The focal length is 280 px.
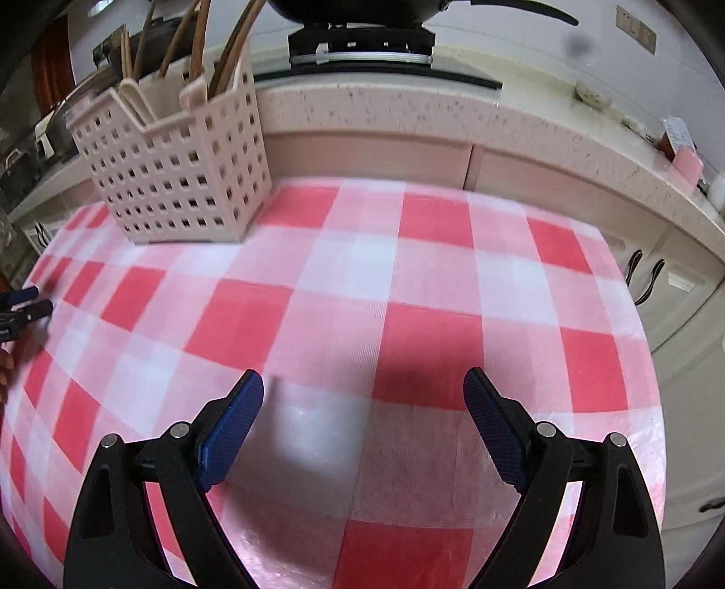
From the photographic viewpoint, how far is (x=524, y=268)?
176 millimetres

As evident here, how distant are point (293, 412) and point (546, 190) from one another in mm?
272

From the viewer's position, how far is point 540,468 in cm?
5.2

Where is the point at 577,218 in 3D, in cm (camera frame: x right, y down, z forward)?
(22.3, -8.5, 22.0)

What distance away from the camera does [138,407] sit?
0.115 meters

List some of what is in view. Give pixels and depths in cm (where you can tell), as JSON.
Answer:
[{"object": "speckled stone counter", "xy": [408, 106], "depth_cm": 16.2}, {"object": "black stove", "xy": [358, 42]}, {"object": "red-and-white checked tabletop", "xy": [362, 290], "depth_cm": 16.5}, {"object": "perforated beige utensil holder", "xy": [176, 181], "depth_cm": 14.5}]

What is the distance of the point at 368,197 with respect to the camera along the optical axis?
0.734ft

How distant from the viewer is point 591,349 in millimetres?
135

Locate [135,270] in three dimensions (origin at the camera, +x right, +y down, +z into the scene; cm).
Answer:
(-20.0, -2.6, 18.3)

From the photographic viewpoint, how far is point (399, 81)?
16.5cm

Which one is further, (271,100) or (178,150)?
(271,100)

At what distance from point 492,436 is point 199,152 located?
202mm

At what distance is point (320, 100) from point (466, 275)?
0.163 meters

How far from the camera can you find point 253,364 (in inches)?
5.36

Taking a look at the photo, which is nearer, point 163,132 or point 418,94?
point 163,132

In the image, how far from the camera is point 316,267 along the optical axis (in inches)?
6.96

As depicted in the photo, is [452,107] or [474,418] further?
[452,107]

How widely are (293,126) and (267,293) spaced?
13.4cm
